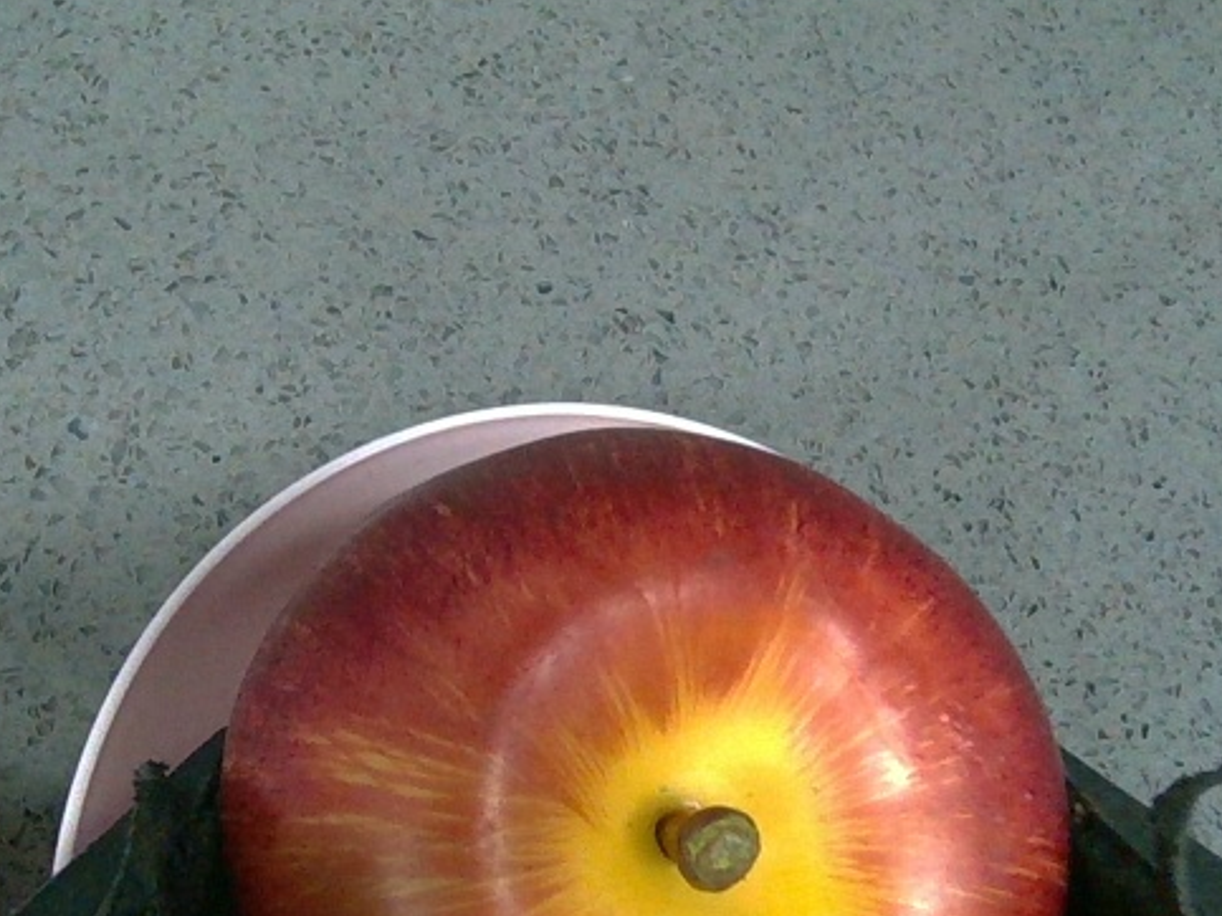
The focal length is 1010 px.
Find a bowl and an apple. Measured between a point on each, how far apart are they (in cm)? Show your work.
Bowl: at (137, 712), depth: about 10.7 cm
Apple: at (643, 800), depth: about 7.6 cm
Difference across the image: about 5.0 cm
Depth difference = 10.7 - 7.6 = 3.1 cm
Straight-line distance = sqrt(difference across the image^2 + depth difference^2) = sqrt(5.0^2 + 3.1^2) = 5.9 cm
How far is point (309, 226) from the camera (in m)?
0.18
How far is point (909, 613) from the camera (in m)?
0.08
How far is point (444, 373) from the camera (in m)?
0.18
